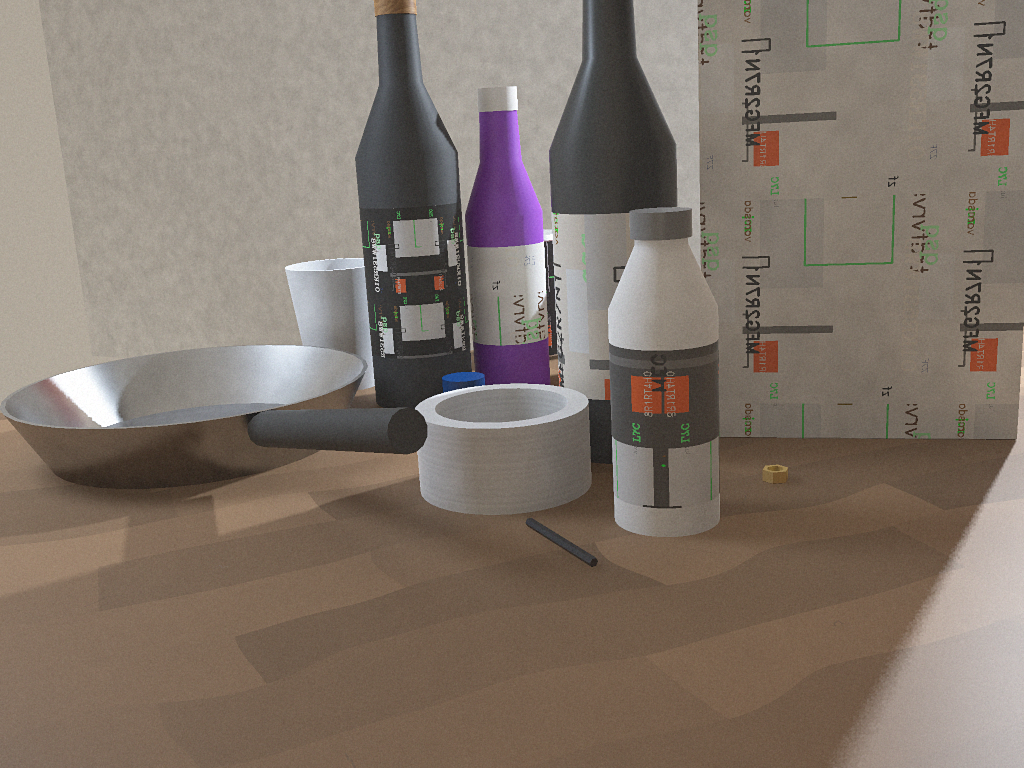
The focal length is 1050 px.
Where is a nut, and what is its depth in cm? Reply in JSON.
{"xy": [775, 474], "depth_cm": 58.4}
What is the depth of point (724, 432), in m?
0.674
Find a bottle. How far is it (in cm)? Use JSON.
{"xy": [664, 383], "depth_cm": 50.0}
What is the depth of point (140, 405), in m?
0.799
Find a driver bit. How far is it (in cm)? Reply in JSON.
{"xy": [562, 542], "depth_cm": 51.0}
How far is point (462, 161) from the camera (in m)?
4.461
